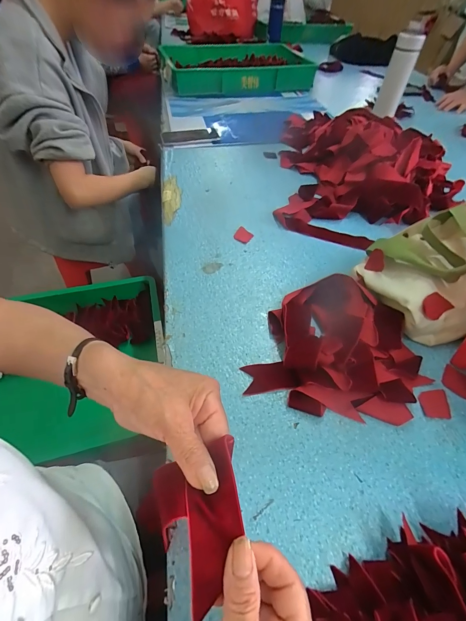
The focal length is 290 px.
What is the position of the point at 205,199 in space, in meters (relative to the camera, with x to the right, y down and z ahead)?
(-0.061, -0.244, 0.625)

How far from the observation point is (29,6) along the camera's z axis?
1.816 feet

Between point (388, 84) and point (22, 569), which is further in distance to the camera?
point (388, 84)

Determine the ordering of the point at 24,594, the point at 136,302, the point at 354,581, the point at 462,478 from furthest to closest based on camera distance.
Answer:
the point at 136,302 → the point at 462,478 → the point at 354,581 → the point at 24,594

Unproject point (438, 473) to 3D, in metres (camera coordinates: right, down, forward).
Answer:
(0.219, 0.173, 0.304)

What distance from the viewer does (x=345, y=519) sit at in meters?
0.277

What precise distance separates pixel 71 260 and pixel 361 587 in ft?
3.043

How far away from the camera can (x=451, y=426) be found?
0.334 m

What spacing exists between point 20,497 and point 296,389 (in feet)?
0.886

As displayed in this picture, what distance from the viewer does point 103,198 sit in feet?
2.286

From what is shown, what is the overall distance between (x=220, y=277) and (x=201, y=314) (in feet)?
0.273

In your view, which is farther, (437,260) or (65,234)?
(65,234)

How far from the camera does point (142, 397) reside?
208 millimetres

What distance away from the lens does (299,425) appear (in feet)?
1.084

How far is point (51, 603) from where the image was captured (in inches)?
7.58

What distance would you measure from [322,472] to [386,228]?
0.488 meters

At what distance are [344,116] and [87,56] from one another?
66.2 centimetres

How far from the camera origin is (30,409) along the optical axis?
438mm

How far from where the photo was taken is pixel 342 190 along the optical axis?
608mm

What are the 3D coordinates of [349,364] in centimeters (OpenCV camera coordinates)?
(13.9, 6.4, 34.0)

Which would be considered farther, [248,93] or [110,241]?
[248,93]

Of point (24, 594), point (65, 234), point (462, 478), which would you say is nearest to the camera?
point (24, 594)

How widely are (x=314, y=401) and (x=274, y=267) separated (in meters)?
0.242
